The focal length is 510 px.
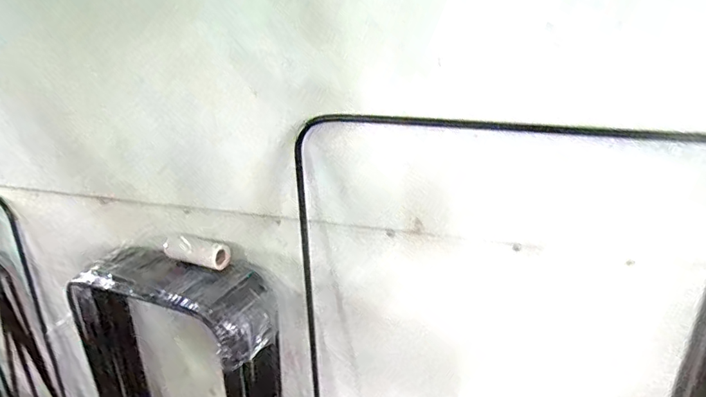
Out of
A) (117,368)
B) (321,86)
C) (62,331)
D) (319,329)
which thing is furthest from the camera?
(62,331)

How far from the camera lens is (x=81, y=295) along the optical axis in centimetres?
82.5

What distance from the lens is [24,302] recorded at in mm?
1257

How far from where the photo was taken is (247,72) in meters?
0.782

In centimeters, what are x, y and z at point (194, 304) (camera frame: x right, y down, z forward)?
(-23.4, 15.6, 75.1)

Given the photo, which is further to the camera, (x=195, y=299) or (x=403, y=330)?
(x=403, y=330)

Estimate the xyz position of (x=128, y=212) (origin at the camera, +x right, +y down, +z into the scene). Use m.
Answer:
(-0.399, 0.025, 0.904)

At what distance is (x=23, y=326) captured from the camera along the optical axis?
4.368ft

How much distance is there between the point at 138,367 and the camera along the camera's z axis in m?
0.947

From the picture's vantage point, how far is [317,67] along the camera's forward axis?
24.37 inches

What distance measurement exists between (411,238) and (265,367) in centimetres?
30.8

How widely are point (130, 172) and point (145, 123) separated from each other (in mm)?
245

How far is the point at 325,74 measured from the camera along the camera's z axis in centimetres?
62.6

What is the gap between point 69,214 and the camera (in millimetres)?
978

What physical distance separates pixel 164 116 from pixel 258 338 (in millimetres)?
375

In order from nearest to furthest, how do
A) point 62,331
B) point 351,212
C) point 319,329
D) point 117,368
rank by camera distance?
point 351,212, point 319,329, point 117,368, point 62,331

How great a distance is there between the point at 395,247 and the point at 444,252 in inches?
2.78

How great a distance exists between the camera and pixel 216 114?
83.3cm

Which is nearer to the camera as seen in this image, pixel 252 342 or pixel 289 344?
pixel 252 342

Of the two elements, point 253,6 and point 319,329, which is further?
point 319,329

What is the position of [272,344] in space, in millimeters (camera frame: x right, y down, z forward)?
(-126, 227, 792)

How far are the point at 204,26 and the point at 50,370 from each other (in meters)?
1.252

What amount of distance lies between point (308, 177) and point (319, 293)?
20.7cm
